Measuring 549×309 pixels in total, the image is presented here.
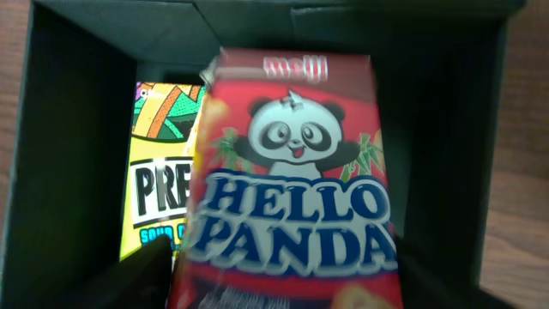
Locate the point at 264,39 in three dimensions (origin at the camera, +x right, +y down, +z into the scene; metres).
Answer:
(-0.004, -0.056, 0.137)

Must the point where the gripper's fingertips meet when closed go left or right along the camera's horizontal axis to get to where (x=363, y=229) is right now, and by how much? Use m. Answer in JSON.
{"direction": "right", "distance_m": 0.025}

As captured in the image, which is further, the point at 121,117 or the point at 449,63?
the point at 121,117

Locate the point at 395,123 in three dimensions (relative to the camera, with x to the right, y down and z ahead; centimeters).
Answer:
(7.6, -1.9, 17.1)

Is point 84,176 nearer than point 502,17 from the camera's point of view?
No

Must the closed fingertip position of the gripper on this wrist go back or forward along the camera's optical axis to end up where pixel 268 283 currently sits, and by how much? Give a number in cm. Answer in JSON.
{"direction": "back", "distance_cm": 2.7}

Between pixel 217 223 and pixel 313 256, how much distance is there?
0.088 ft

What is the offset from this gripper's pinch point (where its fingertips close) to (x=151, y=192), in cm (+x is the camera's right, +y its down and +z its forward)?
(-7.0, -1.2, 6.6)

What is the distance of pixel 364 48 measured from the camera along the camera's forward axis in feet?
0.442

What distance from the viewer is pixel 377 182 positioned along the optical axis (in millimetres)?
81

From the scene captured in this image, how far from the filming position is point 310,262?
0.230ft

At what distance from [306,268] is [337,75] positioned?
6.7cm

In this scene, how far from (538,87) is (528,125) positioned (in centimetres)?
2.4

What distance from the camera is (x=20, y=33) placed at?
8.52 inches

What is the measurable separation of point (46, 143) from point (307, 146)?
0.127m

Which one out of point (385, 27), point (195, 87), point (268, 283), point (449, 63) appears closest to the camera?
point (268, 283)

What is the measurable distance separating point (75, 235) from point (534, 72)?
11.13 inches

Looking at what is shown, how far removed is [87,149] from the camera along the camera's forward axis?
15.6 cm

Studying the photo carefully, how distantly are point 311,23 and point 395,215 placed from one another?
121 mm

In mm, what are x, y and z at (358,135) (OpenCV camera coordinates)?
(28, -6, 89)

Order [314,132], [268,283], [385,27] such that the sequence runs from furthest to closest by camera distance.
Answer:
1. [385,27]
2. [314,132]
3. [268,283]

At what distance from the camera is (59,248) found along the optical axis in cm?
14.4

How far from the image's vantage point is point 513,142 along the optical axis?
0.166 metres

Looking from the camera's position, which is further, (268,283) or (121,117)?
(121,117)

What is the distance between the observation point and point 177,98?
16.3 centimetres

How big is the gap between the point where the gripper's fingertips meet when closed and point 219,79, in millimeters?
64

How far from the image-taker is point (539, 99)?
164 millimetres
